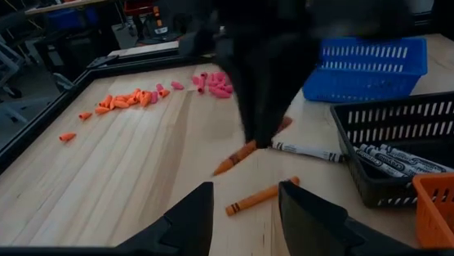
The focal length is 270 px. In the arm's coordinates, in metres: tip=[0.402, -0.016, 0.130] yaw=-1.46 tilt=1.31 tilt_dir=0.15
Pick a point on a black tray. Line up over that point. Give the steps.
Black tray: at (431, 125)
Where the gripper would land: below the image
Gap right in the image ≈ 0.194 m
Gap up in the image ≈ 0.165 m
Image right, in the arm's axes = (cos(yaw), sin(yaw)) = (cos(-1.46), sin(-1.46)) = (0.111, -0.994)
Image up, in the arm's axes = (-sin(yaw), cos(yaw)) = (0.994, 0.111)
Move = gap right × image right + gap up × image up = 0.194 × (0.111, -0.994) + 0.165 × (0.994, 0.111) = (0.186, -0.175) m
Goal = tip + move = (0.402, -0.016) + (0.186, -0.175) = (0.588, -0.191) m
Length of the move = √(0.186² + (-0.175)²) = 0.255 m
Lined up before moving (within 0.02 m)? 0.255 ≥ 0.02, so no
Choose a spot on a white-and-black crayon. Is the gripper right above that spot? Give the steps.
White-and-black crayon: at (331, 156)
Where the gripper would land: below the image
Gap right in the image ≈ 0.089 m
Gap up in the image ≈ 0.158 m
Image right, in the arm's axes = (cos(yaw), sin(yaw)) = (cos(-1.46), sin(-1.46)) = (0.111, -0.994)
Image up, in the arm's axes = (-sin(yaw), cos(yaw)) = (0.994, 0.111)
Move = gap right × image right + gap up × image up = 0.089 × (0.111, -0.994) + 0.158 × (0.994, 0.111) = (0.167, -0.071) m
Goal = tip + move = (0.402, -0.016) + (0.167, -0.071) = (0.569, -0.087) m
Length of the move = √(0.167² + (-0.071)²) = 0.181 m
Lined up (within 0.02 m)? 0.181 ≥ 0.02, so no
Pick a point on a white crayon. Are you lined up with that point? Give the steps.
White crayon: at (398, 163)
Where the gripper would land: below the image
Gap right in the image ≈ 0.144 m
Gap up in the image ≈ 0.126 m
Image right, in the arm's axes = (cos(yaw), sin(yaw)) = (cos(-1.46), sin(-1.46)) = (0.111, -0.994)
Image up, in the arm's axes = (-sin(yaw), cos(yaw)) = (0.994, 0.111)
Move = gap right × image right + gap up × image up = 0.144 × (0.111, -0.994) + 0.126 × (0.994, 0.111) = (0.141, -0.129) m
Goal = tip + move = (0.402, -0.016) + (0.141, -0.129) = (0.543, -0.145) m
Length of the move = √(0.141² + (-0.129)²) = 0.191 m
Lined up (within 0.02 m)? 0.191 ≥ 0.02, so no
